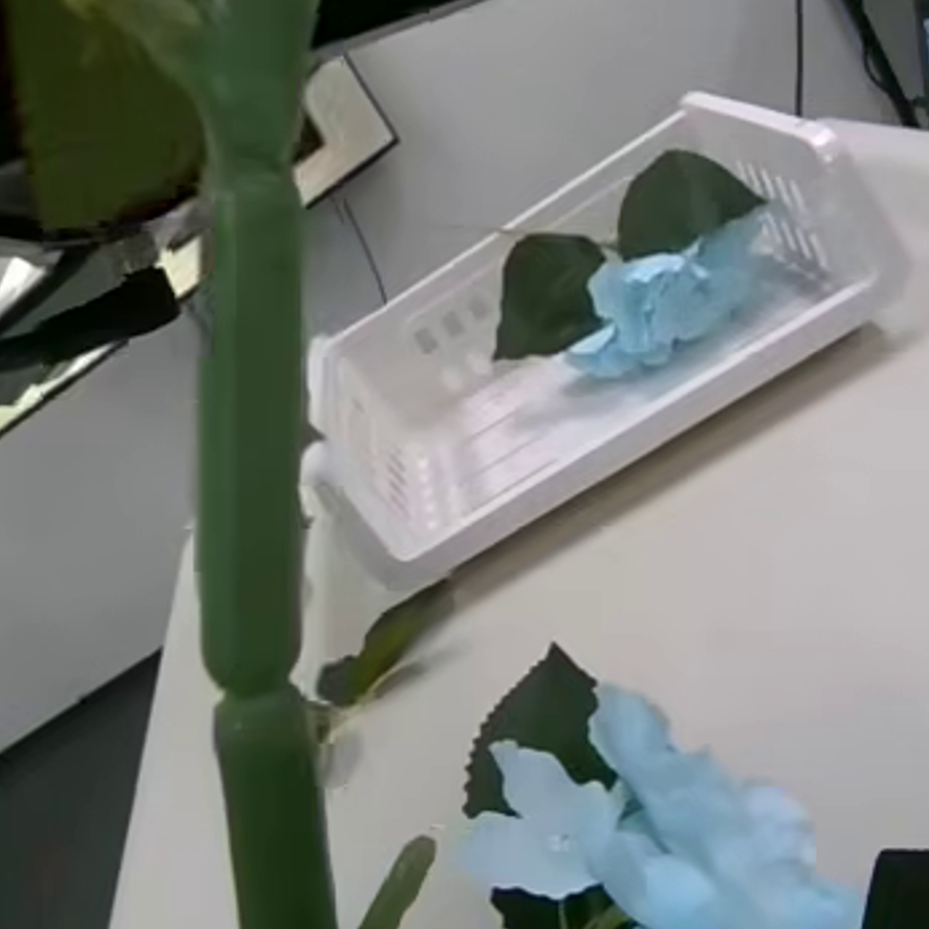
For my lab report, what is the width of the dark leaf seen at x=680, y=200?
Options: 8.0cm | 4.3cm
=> 8.0cm
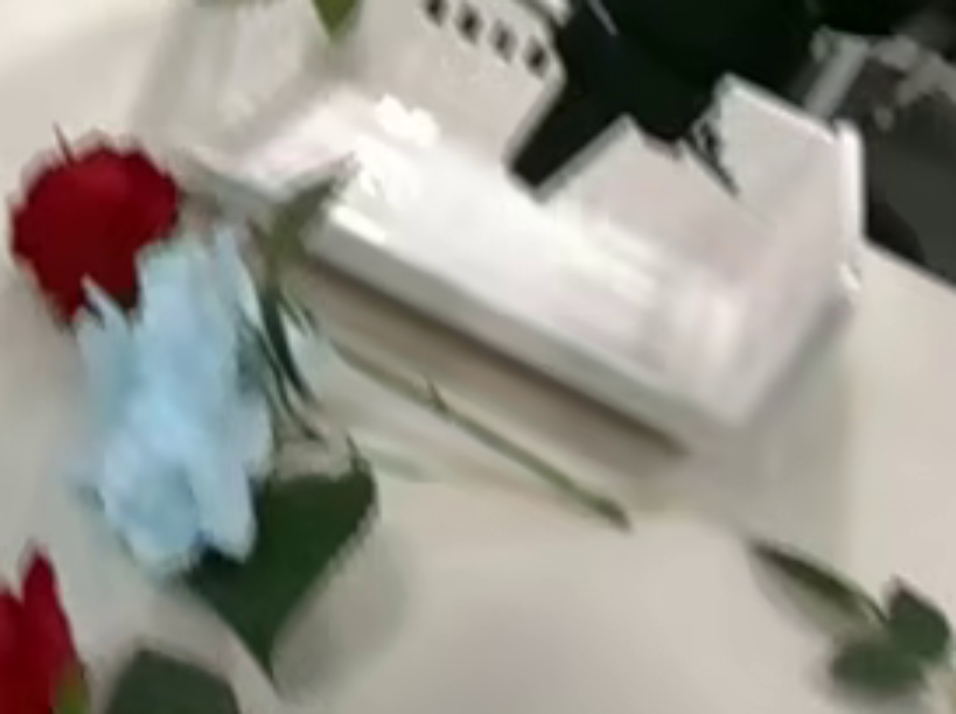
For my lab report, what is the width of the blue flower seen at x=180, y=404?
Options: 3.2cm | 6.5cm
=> 6.5cm
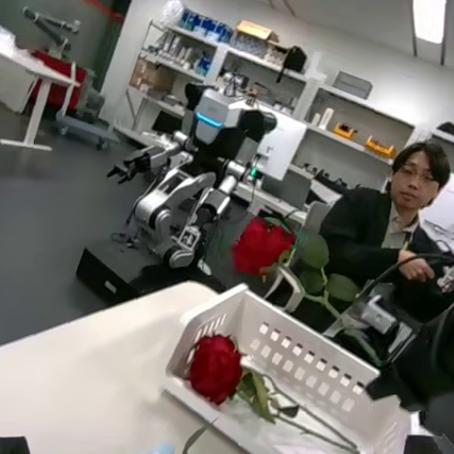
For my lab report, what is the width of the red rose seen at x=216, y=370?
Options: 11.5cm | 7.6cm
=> 7.6cm
